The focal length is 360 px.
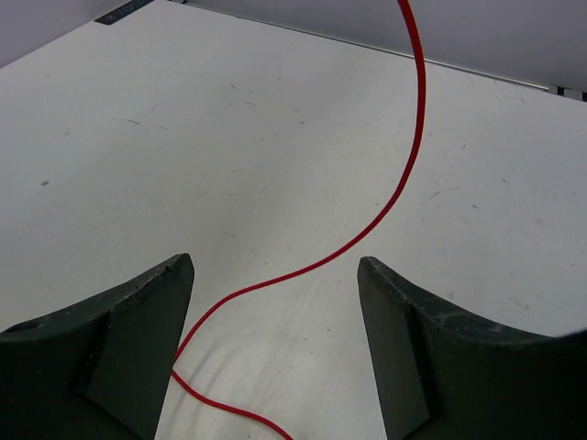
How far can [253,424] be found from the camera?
224 millimetres

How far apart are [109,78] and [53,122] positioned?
9.6 centimetres

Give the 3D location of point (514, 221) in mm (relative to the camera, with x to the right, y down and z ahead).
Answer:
(205, -2, 321)

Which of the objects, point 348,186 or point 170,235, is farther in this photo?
point 348,186

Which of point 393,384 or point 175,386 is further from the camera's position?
point 175,386

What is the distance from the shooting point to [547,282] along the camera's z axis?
28.4 cm

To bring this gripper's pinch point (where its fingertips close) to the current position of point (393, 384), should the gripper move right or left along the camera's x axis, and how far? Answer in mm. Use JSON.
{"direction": "right", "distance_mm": 35}

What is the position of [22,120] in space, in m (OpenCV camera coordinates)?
(-0.299, -0.117, 0.404)

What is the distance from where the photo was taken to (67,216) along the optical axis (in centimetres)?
32.2

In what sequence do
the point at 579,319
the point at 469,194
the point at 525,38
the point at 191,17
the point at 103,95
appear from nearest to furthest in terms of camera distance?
the point at 579,319
the point at 469,194
the point at 103,95
the point at 525,38
the point at 191,17

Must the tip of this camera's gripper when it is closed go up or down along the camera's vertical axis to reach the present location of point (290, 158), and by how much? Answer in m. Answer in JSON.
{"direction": "up", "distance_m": 0.084}

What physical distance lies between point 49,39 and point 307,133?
417mm

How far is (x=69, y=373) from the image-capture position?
2.70 inches

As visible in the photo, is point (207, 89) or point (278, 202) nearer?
point (278, 202)

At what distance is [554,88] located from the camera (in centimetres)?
47.6

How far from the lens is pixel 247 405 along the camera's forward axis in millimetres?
231

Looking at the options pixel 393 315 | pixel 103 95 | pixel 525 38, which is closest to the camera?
pixel 393 315

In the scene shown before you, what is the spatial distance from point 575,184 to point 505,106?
0.415ft

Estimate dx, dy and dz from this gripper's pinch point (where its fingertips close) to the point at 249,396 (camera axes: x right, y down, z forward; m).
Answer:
(-0.019, 0.096, 0.085)

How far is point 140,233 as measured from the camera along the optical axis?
311 mm

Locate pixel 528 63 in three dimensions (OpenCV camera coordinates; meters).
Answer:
(0.332, -0.219, 0.487)

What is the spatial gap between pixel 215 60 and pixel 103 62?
0.495 ft

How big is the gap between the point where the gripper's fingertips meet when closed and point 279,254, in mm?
150

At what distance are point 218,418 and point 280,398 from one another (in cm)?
4.1

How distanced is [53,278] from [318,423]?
23.0cm

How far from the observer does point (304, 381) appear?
24.0 centimetres

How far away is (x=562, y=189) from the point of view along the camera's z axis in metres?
0.343
